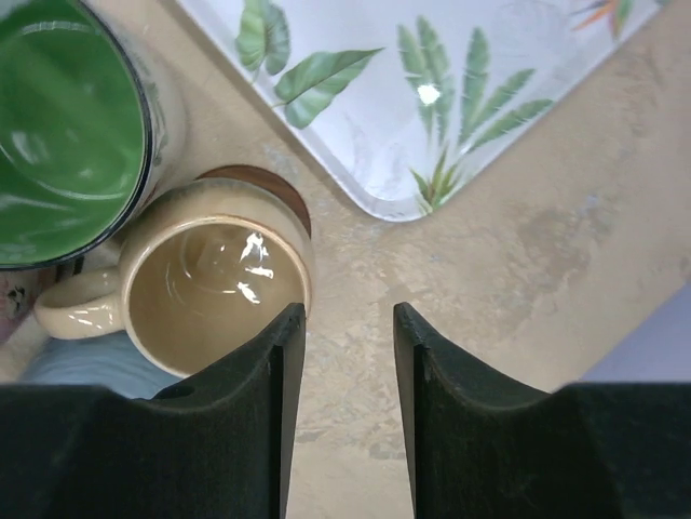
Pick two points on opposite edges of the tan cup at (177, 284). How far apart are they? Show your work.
Real size ~ 12.1 cm
Edge pixels: (75, 338), (299, 221)
Size in pixels = sqrt((299 - 75)**2 + (338 - 221)**2) = 253 px
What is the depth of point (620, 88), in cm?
31.6
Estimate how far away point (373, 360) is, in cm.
34.7
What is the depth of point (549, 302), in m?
0.37
